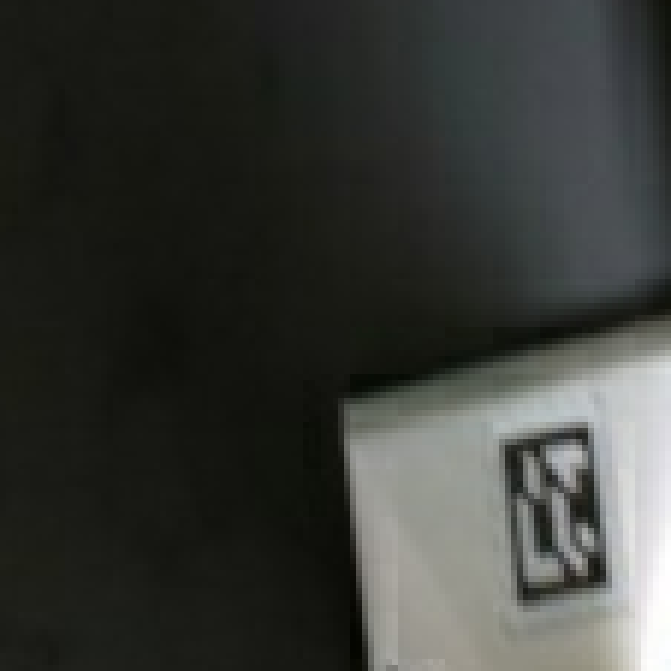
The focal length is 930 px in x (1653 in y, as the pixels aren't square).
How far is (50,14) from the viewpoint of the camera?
0.194 metres

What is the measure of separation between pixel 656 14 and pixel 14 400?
0.148 metres

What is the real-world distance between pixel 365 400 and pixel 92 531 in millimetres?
67

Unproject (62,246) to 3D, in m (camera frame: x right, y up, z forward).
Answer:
(-0.059, 0.011, 0.206)

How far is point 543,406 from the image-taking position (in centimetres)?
20.9

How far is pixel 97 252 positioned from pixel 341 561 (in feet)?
0.229

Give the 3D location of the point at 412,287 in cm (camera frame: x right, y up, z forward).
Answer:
(1.7, 0.6, 21.0)

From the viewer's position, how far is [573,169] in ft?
0.669

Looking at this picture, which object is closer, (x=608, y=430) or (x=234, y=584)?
(x=608, y=430)

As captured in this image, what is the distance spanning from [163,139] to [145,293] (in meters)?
0.021

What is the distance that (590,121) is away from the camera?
20.1 centimetres

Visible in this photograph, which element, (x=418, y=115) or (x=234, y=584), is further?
(x=234, y=584)

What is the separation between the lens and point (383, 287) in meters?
0.210

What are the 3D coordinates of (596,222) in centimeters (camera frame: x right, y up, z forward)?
(5.8, 1.4, 20.7)

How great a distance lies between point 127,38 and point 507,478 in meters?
0.098

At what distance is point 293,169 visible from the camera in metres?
0.203

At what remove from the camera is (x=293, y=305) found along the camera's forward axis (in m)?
0.210

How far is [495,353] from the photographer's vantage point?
21.4cm

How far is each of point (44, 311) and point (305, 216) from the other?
59mm

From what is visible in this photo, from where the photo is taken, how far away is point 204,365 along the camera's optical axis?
21.3cm

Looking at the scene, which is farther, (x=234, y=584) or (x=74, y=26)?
(x=234, y=584)
